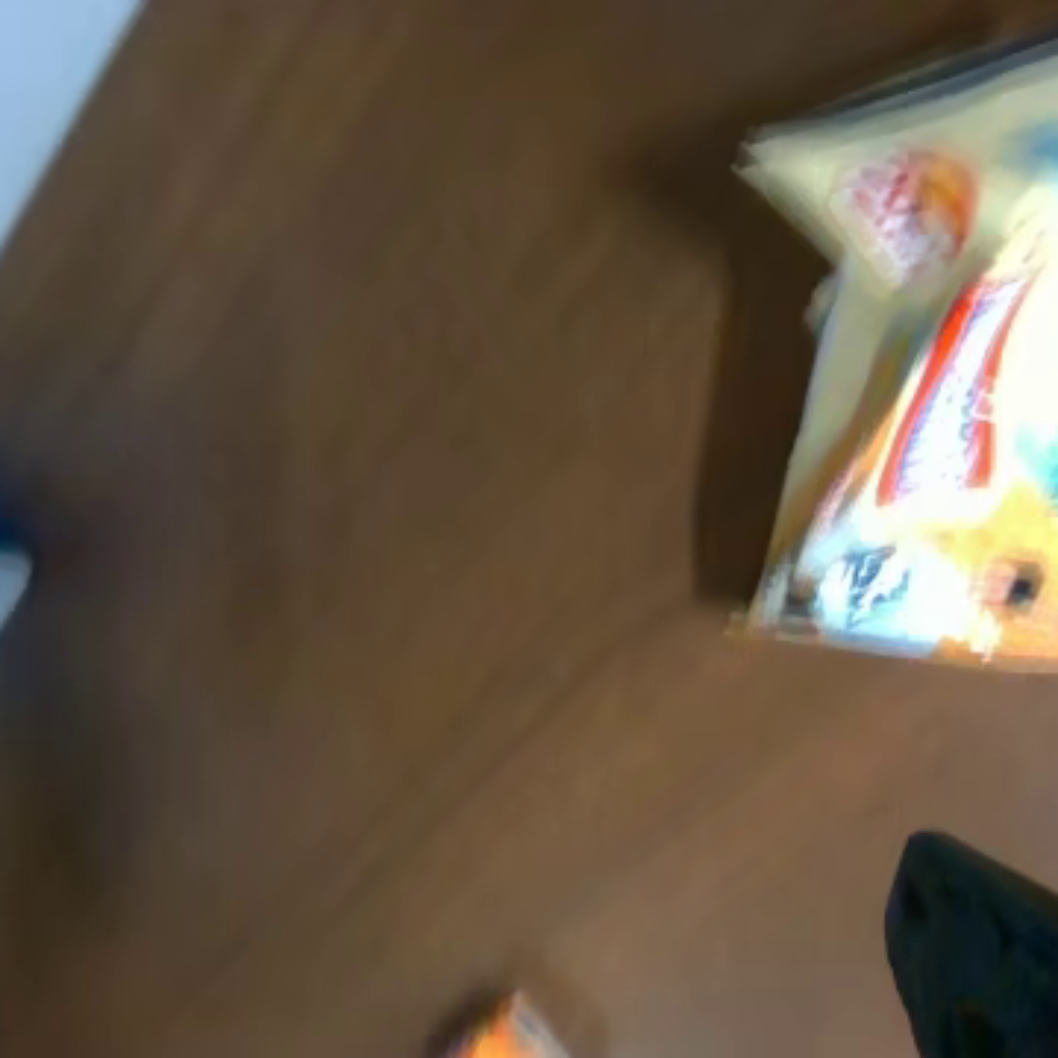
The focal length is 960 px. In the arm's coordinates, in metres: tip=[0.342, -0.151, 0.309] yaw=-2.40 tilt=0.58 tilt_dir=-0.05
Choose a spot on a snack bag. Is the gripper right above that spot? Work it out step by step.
Snack bag: at (988, 186)
Going straight down, the gripper lands at: (751, 601)
Offset right in the image ≈ 0.068 m
Offset up in the image ≈ 0.123 m
Image right, in the arm's axes = (cos(yaw), sin(yaw)) = (cos(-2.40), sin(-2.40)) = (-0.737, -0.675)
Image up, in the arm's axes = (-sin(yaw), cos(yaw)) = (0.675, -0.737)
Move = offset right × image right + offset up × image up = 0.068 × (-0.737, -0.675) + 0.123 × (0.675, -0.737) = (0.033, -0.137) m
Target = tip + move = (0.342, -0.151) + (0.033, -0.137) = (0.375, -0.288) m
Length of the move = √(0.033² + (-0.137)²) = 0.141 m
Lined up (within 0.02 m)? 0.141 ≥ 0.02, so no
